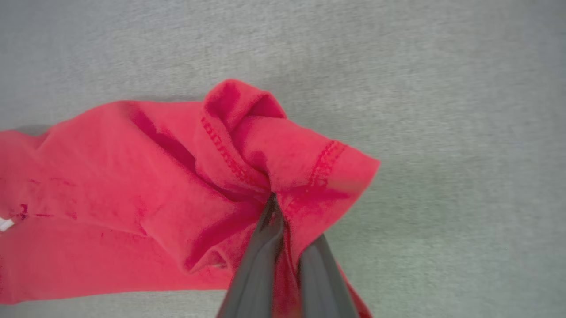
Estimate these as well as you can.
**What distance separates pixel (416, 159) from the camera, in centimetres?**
Around 13.9cm.

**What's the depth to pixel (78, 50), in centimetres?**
Around 19.9cm.

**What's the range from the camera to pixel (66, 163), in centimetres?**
Around 17.2cm.

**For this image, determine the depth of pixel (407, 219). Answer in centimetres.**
Around 13.8cm.

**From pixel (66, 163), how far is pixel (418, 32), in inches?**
Around 11.2in.

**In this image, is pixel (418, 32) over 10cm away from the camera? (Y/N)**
Y.

